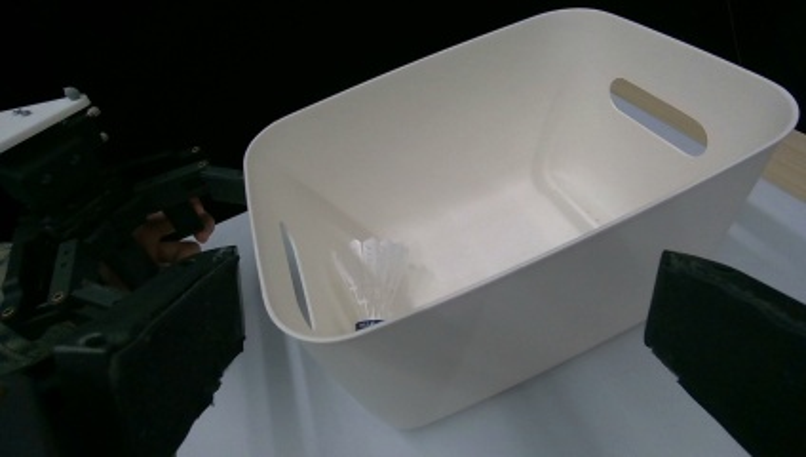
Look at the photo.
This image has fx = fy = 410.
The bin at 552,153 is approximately 25.4 centimetres in width.
